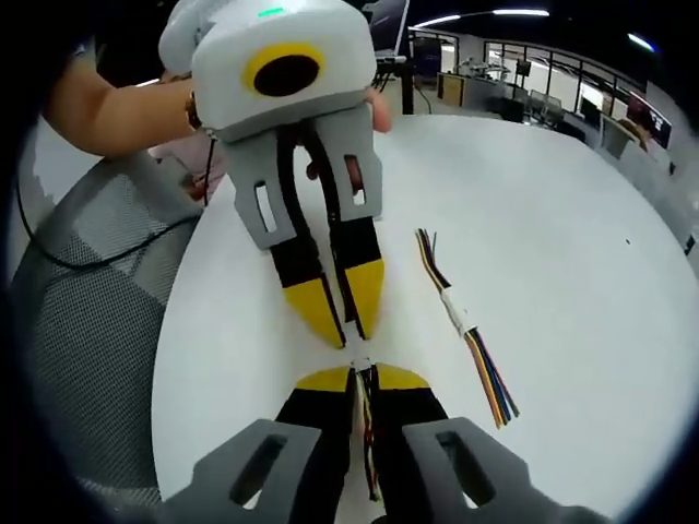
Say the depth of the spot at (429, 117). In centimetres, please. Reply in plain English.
46.4 centimeters or so.
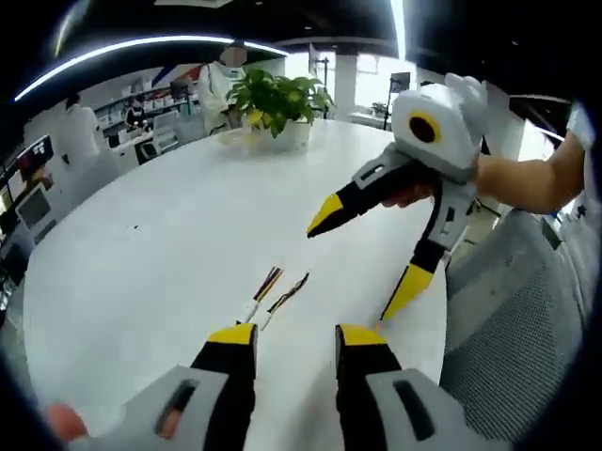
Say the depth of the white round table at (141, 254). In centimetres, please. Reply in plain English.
27.7 centimeters or so.
